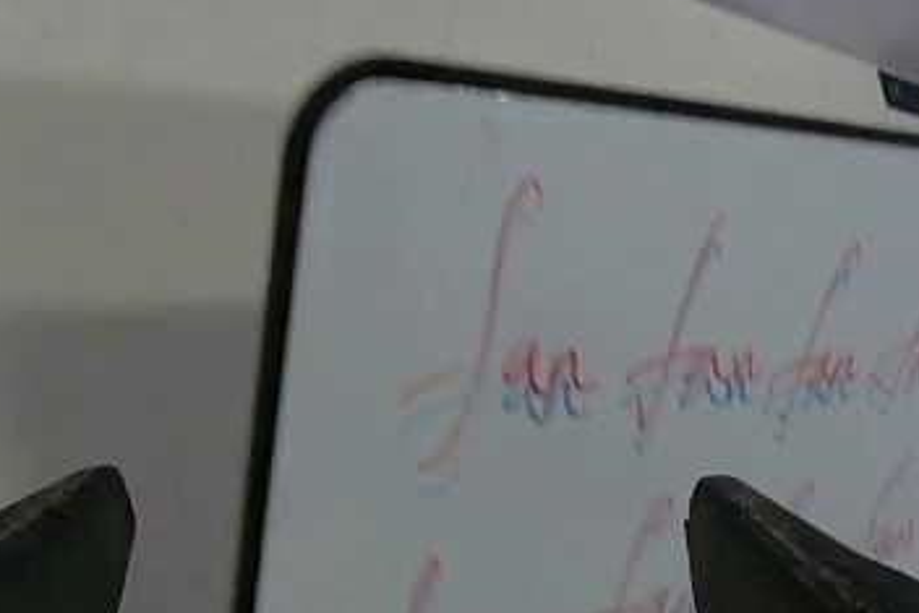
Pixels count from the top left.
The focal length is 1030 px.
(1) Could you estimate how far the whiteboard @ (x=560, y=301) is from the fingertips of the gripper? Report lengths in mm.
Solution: 154
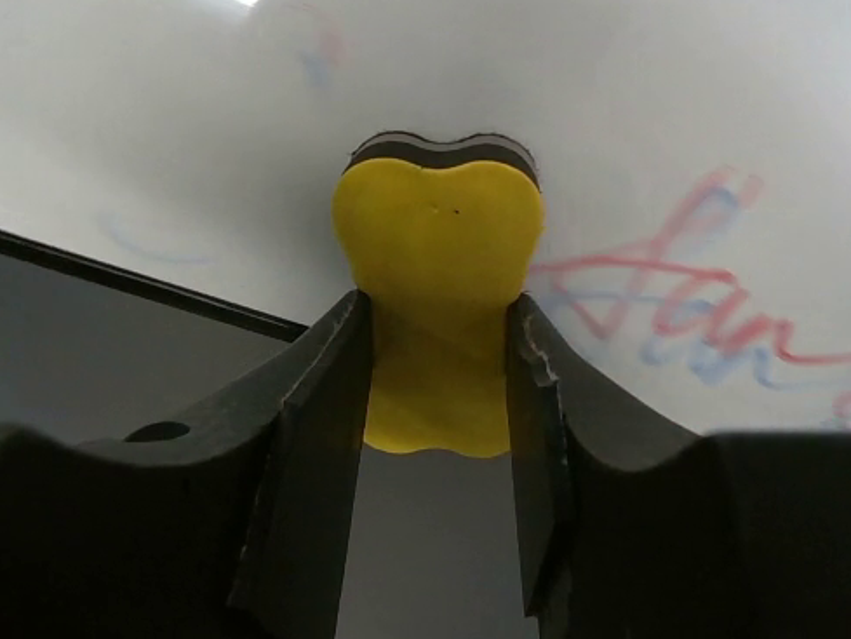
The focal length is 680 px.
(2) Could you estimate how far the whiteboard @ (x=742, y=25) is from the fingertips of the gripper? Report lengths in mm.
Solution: 87
